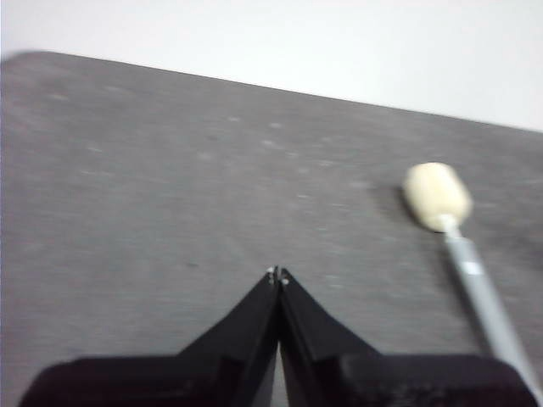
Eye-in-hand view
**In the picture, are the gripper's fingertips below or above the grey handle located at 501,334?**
above

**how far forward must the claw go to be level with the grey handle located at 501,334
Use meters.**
0.117 m

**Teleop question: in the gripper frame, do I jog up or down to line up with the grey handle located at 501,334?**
down

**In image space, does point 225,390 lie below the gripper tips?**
yes

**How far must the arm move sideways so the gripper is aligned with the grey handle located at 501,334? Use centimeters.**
16.3 cm to the right

